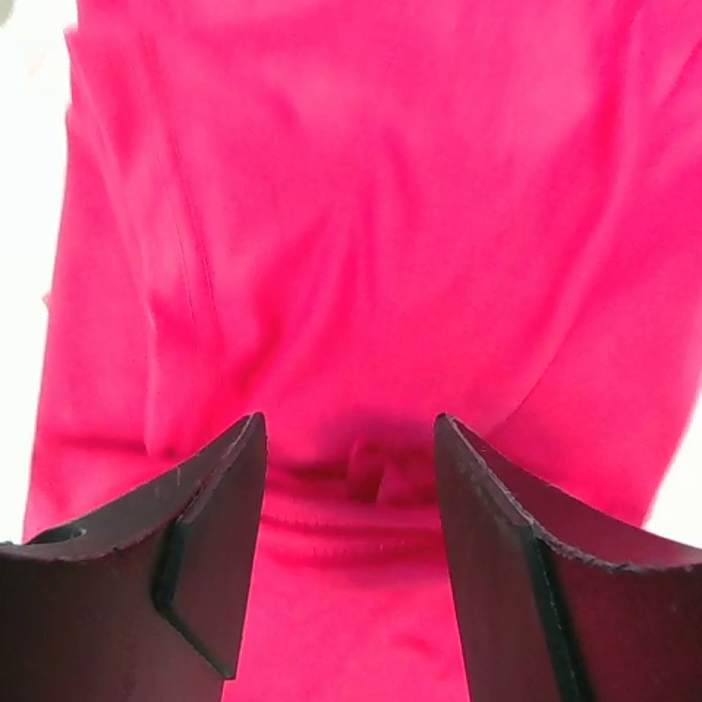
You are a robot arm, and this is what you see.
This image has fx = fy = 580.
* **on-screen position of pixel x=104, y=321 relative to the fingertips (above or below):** above
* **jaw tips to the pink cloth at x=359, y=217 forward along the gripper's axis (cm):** 6.5
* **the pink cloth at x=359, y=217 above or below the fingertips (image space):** above
